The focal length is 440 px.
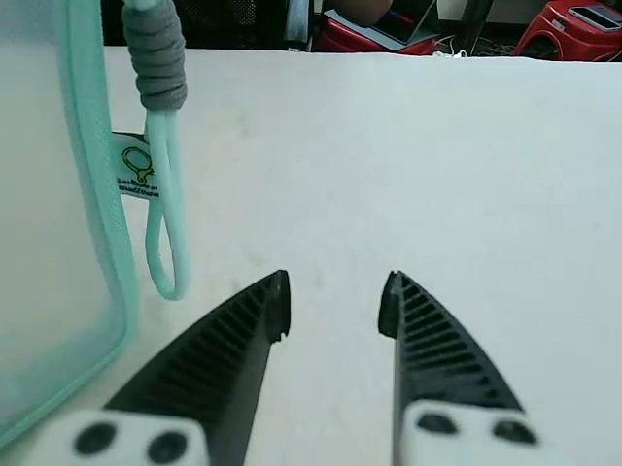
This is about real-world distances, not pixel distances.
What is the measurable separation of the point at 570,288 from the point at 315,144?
0.718ft

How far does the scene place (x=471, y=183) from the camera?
36.4 centimetres

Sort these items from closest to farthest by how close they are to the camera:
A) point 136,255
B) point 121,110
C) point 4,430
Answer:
point 4,430 < point 136,255 < point 121,110

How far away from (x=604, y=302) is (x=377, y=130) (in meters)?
0.223

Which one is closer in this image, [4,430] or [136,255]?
[4,430]

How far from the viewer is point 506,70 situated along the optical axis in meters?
0.531

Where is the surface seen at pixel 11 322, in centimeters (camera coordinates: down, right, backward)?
(4.6, -15.8, -22.3)

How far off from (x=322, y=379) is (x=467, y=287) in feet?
0.385

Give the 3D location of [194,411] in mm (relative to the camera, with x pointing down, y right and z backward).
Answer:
(34, -24, -84)

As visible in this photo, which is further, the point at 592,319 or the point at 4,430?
the point at 592,319

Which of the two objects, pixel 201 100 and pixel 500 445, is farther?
pixel 201 100

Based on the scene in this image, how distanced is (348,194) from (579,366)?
0.603 ft

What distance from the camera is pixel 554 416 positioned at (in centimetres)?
22.9

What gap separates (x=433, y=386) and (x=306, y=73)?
1.345ft

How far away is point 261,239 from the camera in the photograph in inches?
11.32

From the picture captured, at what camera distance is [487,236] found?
32.1 centimetres

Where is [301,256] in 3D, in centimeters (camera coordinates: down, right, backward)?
(1.5, -1.3, -28.2)

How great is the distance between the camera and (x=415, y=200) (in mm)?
338

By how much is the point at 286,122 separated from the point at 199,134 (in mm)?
76

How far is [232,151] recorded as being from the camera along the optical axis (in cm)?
34.9

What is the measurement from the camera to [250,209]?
0.306 metres

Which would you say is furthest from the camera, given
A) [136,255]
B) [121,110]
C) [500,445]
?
[121,110]

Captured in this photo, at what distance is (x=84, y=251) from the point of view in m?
0.252
